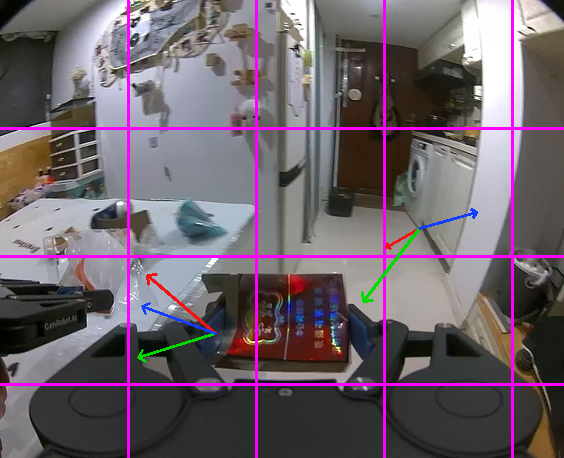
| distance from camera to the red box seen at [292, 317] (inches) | 4.8 |
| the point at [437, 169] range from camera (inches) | 72.6 |
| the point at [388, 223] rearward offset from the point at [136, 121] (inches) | 52.3 |
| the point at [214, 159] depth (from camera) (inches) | 45.2 |
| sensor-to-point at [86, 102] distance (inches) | 40.9 |
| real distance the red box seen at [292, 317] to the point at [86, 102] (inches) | 69.0 |
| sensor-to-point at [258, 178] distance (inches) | 45.4 |
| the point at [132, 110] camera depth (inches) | 43.3 |
